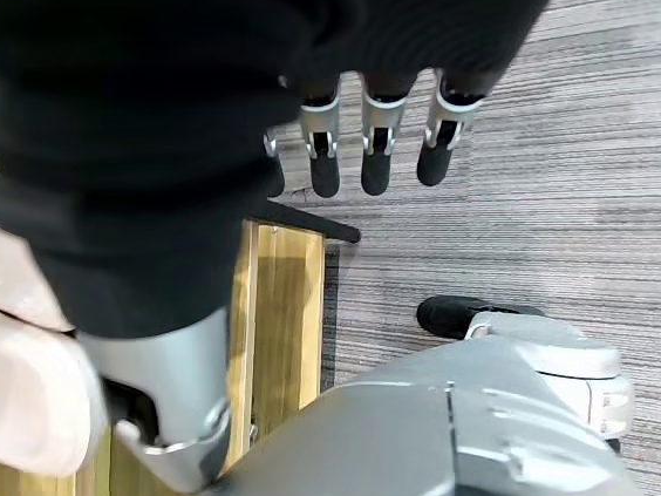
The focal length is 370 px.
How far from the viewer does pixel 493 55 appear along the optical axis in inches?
2.76

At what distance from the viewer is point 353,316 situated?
2.058 feet

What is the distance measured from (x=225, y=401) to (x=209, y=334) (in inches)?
0.95

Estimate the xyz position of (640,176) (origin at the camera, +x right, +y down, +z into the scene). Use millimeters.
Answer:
(403, -92, 506)

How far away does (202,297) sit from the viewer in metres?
0.058

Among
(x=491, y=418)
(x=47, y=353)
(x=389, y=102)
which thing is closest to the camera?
(x=491, y=418)

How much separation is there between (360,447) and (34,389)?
239mm

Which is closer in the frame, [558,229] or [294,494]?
[294,494]

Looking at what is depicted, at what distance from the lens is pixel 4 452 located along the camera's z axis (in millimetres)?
211

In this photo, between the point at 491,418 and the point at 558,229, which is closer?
the point at 491,418

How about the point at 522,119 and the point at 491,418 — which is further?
the point at 522,119

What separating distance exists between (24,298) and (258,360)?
37.7 centimetres

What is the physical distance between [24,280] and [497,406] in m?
0.281

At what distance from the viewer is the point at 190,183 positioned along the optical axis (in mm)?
48

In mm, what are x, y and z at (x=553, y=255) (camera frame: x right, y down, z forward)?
(310, 11, 532)

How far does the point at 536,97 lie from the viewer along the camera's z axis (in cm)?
55.3

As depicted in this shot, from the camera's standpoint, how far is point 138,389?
0.201ft

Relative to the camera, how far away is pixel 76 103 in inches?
1.46

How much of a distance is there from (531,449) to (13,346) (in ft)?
0.936

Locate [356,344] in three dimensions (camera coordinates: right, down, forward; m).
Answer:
(0.046, 0.166, 0.621)

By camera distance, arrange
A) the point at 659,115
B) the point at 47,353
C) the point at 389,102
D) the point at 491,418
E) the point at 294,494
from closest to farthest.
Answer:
the point at 294,494 < the point at 491,418 < the point at 389,102 < the point at 47,353 < the point at 659,115

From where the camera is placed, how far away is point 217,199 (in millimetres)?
52

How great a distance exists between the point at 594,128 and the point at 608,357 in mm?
406
